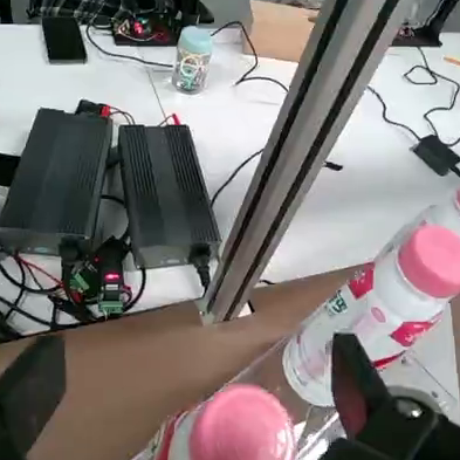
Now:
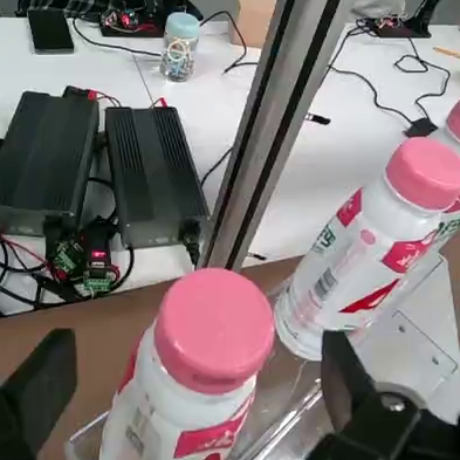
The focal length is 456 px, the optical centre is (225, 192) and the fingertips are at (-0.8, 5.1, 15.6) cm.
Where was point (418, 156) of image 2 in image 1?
[428, 246]
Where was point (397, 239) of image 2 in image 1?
[406, 319]
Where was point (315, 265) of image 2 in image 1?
[326, 325]
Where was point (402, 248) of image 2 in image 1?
[410, 327]
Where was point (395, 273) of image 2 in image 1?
[402, 346]
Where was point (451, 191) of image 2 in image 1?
[458, 283]
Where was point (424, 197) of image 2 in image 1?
[432, 287]
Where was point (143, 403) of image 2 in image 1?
out of view
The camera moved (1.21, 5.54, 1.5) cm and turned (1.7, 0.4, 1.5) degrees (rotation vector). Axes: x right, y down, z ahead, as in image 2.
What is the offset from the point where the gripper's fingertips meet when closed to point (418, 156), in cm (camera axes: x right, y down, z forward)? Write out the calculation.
In image 1: (428, 246)
Lens distortion: small
With the camera's turn undone = (428, 246) rotated by (-1.7, -0.4, -1.5) degrees = (426, 254)
Parallax in y = 254 - 156 = 98 px
Pixels from centre = 254 - 192 = 62 px
Depth = (focal length * move down - pixels from centre * move ahead) / parallax = (456 * 5.54 - 62 * 1.5) / 98 = (2526.24 - 93) / 98 = 2433.24 / 98 = 24.8 cm
Right of the camera = (x - centre x) * depth / focal length = (418 - 225) * 24.8 / 456 = 10.5 cm
Down from the camera = (y - centre y) * depth / focal length = (156 - 192) * 24.8 / 456 = -2.0 cm
Offset = (right, down, depth) - fingertips = (10.5, -2.0, 24.8) - (-0.8, 5.1, 15.6) = (11.3, -7.1, 9.2) cm
Between the fingers? no
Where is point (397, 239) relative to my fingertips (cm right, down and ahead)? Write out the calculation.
In image 1: (406, 319)
Lens distortion: small
With the camera's turn undone = (406, 319) rotated by (-1.7, -0.4, -1.5) degrees = (407, 329)
Parallax in y = 329 - 239 = 90 px
Pixels from centre = 329 - 192 = 137 px
Depth = (focal length * move down - pixels from centre * move ahead) / parallax = (456 * 5.54 - 137 * 1.5) / 90 = (2526.24 - 205.5) / 90 = 2320.74 / 90 = 25.8 cm
Right of the camera = (x - centre x) * depth / focal length = (397 - 225) * 25.8 / 456 = 9.7 cm
Down from the camera = (y - centre y) * depth / focal length = (239 - 192) * 25.8 / 456 = 2.7 cm
Offset = (right, down, depth) - fingertips = (9.7, 2.7, 25.8) - (-0.8, 5.1, 15.6) = (10.5, -2.4, 10.2) cm
Between the fingers? no
